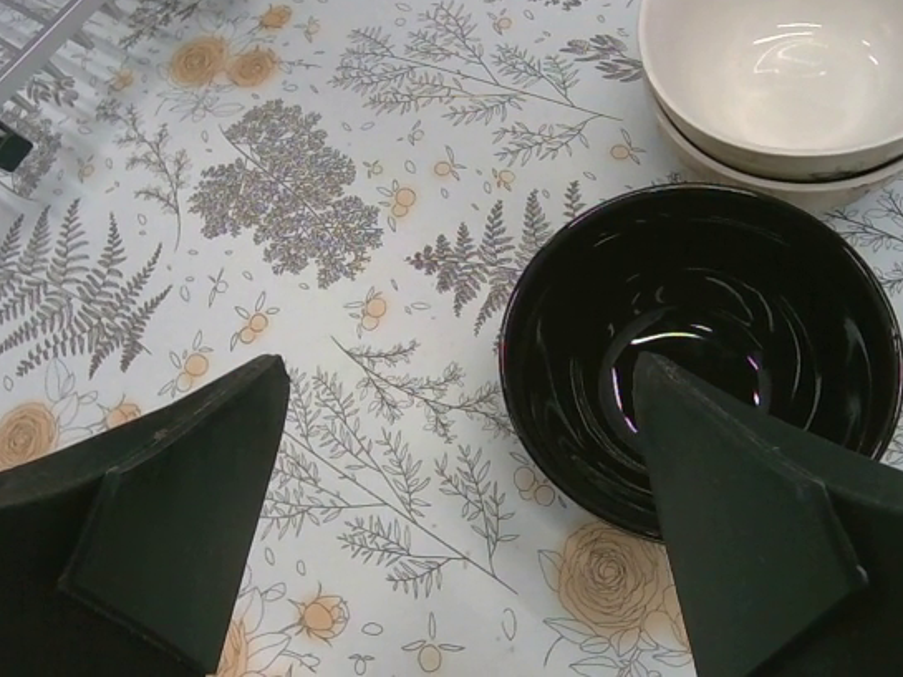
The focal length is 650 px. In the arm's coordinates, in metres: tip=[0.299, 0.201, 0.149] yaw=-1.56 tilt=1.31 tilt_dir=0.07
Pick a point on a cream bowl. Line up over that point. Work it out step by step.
Cream bowl: pixel (816, 30)
Spot straight below the gripper: (528, 466)
Error right in the image ≈ 0.130 m
Error up in the image ≈ 0.160 m
Image right, in the arm's axes = (cos(yaw), sin(yaw)) = (cos(-1.56), sin(-1.56)) = (0.011, -1.000)
Image up, in the arm's axes = (-sin(yaw), cos(yaw)) = (1.000, 0.011)
Move = error right · image right + error up · image up = 0.130 · (0.011, -1.000) + 0.160 · (1.000, 0.011) = (0.161, -0.128) m
Target = tip + move = (0.299, 0.201) + (0.161, -0.128) = (0.460, 0.073) m
Length of the move = √(0.161² + (-0.128)²) = 0.206 m
Lined up already (within 0.02 m)? 0.206 ≥ 0.02, so no
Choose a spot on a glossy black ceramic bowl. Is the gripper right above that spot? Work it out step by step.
Glossy black ceramic bowl: pixel (726, 280)
Spot straight below the gripper: (528, 466)
Error right in the image ≈ 0.078 m
Error up in the image ≈ 0.053 m
Image right, in the arm's axes = (cos(yaw), sin(yaw)) = (cos(-1.56), sin(-1.56)) = (0.011, -1.000)
Image up, in the arm's axes = (-sin(yaw), cos(yaw)) = (1.000, 0.011)
Move = error right · image right + error up · image up = 0.078 · (0.011, -1.000) + 0.053 · (1.000, 0.011) = (0.054, -0.077) m
Target = tip + move = (0.299, 0.201) + (0.054, -0.077) = (0.353, 0.124) m
Length of the move = √(0.054² + (-0.077)²) = 0.094 m
Lined up (within 0.02 m)? 0.094 ≥ 0.02, so no
